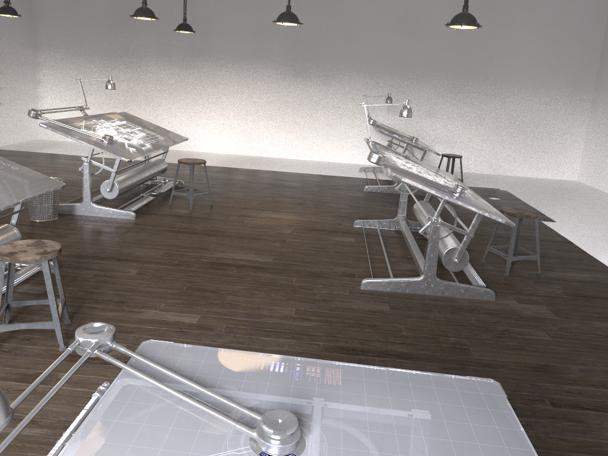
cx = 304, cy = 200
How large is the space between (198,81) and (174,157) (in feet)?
5.37

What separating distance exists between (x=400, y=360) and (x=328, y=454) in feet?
6.58

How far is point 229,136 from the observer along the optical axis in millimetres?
10121

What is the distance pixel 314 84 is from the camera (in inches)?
386

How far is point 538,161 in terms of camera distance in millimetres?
9864

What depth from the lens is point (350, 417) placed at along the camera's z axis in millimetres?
1128

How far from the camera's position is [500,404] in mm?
1228

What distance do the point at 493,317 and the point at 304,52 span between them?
23.6 ft

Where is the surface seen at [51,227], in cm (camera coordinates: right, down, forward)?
(-232, 25, 483)

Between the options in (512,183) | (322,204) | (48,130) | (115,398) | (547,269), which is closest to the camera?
(115,398)

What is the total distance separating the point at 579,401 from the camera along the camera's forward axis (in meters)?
2.64

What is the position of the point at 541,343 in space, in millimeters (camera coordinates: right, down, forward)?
(1464, 880, 3237)

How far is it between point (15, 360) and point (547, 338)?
3058 mm

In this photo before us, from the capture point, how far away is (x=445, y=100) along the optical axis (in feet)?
31.9

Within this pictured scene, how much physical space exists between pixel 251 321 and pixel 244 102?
724cm

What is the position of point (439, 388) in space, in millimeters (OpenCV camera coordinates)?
(329, 454, 1274)

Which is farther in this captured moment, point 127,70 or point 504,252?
point 127,70

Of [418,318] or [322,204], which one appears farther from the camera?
[322,204]

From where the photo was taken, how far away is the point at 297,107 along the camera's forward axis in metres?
9.92

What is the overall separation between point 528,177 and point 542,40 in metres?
2.48

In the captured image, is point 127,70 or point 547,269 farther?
point 127,70

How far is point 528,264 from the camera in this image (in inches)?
187

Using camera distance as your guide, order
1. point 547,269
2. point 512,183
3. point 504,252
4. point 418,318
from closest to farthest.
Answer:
point 418,318, point 547,269, point 504,252, point 512,183
